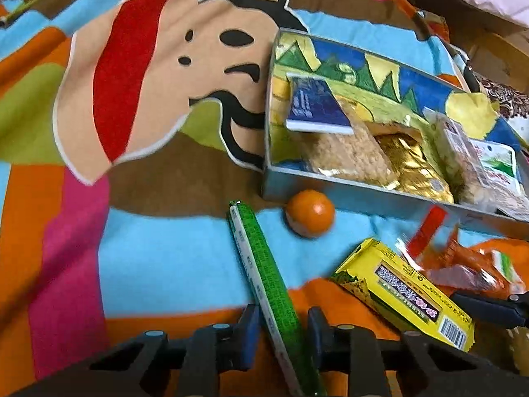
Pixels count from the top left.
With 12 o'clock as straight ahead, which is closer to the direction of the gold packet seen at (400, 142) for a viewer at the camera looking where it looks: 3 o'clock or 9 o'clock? 3 o'clock
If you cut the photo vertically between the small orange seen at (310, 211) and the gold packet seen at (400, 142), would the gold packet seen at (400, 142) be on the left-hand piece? no
